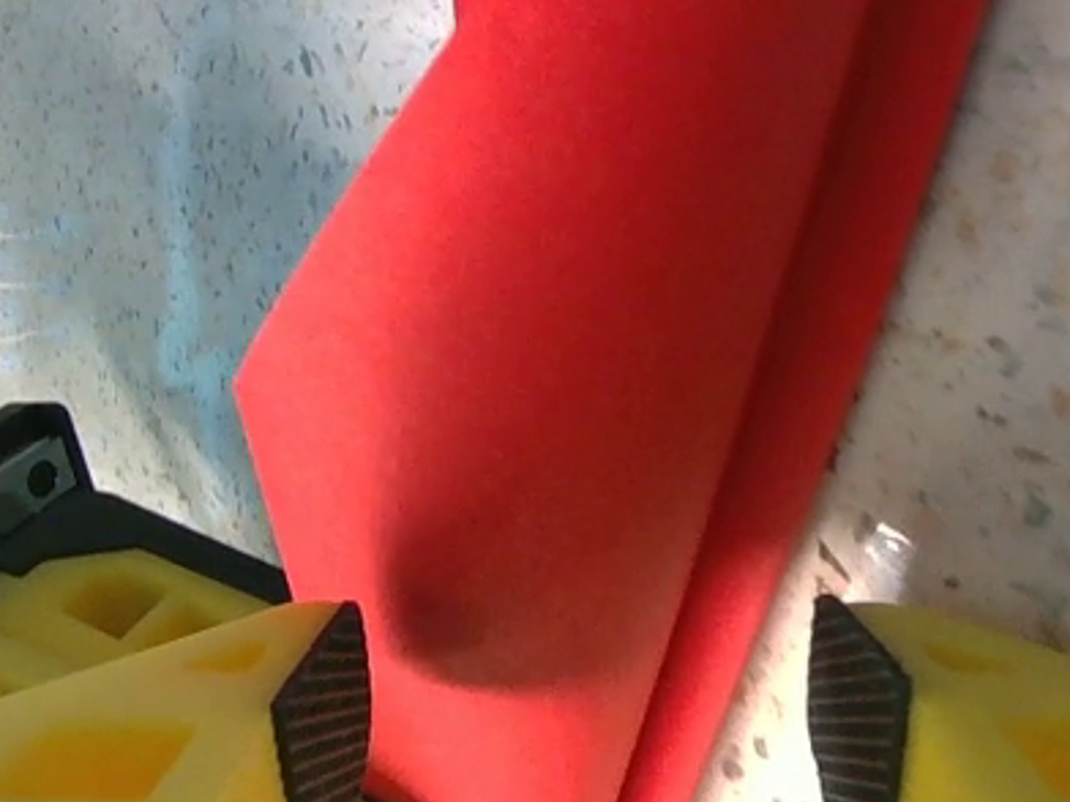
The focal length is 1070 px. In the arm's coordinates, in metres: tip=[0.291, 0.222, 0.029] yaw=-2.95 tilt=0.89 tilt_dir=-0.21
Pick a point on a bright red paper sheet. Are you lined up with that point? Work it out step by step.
Bright red paper sheet: pixel (550, 377)
Going straight down, the gripper lands at: (679, 615)
Offset right in the picture ~ -0.009 m
Offset up in the picture ~ 0.023 m
Picture right, in the arm's axes = (cos(yaw), sin(yaw)) = (cos(-2.95), sin(-2.95)) = (-0.982, -0.190)
Picture up, in the arm's axes = (-sin(yaw), cos(yaw)) = (0.190, -0.982)
Move = offset right * picture right + offset up * picture up = -0.009 * (-0.982, -0.190) + 0.023 * (0.190, -0.982) = (0.013, -0.021) m
Target = tip + move = (0.291, 0.222) + (0.013, -0.021) = (0.304, 0.201) m
Distance to move = sqrt(0.013**2 + (-0.021)**2) = 0.025 m
Lined up (within 0.02 m)? 0.025 >= 0.02, so no
